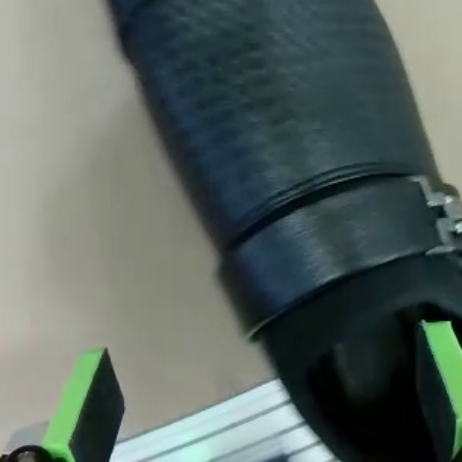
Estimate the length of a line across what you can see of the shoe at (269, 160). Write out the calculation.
Physical span ≈ 7.6 cm
Edge pixels: (189, 196), (413, 97)
Span in the image = sqrt((413 - 189)^2 + (196 - 97)^2) = 245 px
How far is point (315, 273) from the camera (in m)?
0.136
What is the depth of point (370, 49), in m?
0.162
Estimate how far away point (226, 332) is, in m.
0.242
